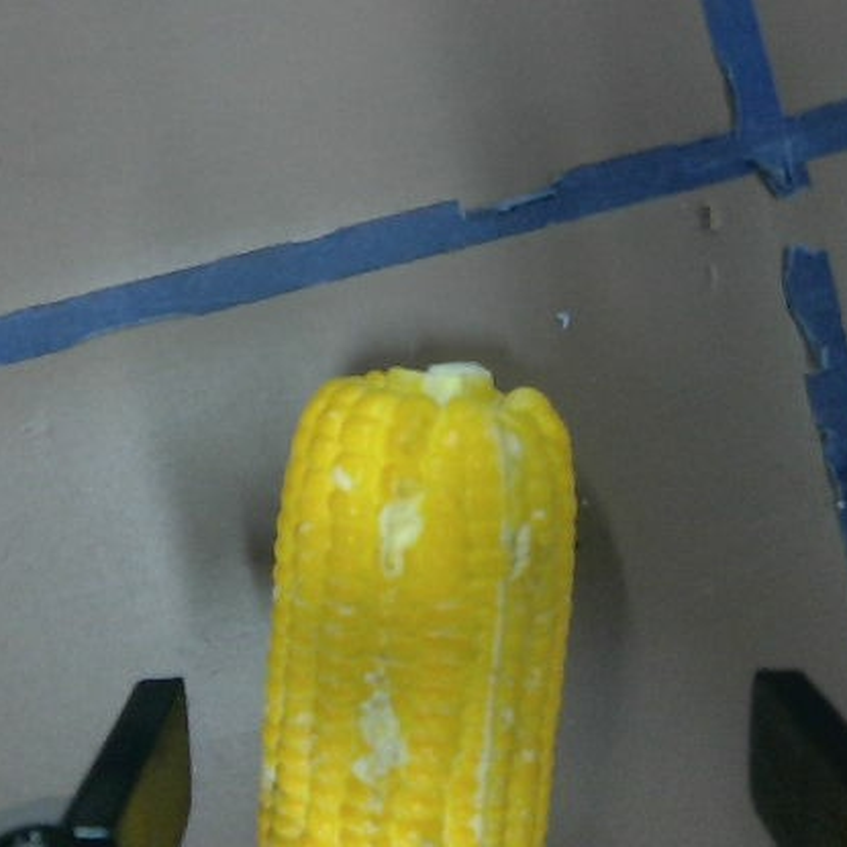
1. how far to strafe and how far to raise or lower to aim at the corn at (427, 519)
Report lengths in centimeters.
Left by 0.6 centimeters, up by 3.5 centimeters
